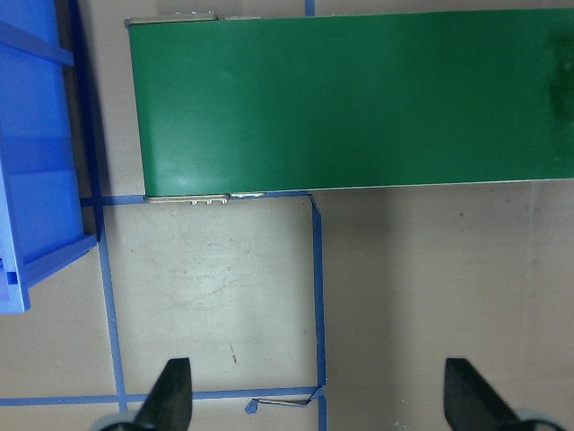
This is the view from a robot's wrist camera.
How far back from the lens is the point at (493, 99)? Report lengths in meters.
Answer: Around 0.376 m
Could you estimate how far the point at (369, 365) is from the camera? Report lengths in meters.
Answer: Around 0.494 m
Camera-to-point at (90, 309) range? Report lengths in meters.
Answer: Around 0.478 m
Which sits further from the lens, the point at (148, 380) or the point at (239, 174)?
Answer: The point at (148, 380)
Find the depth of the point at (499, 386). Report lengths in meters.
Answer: Around 0.501 m
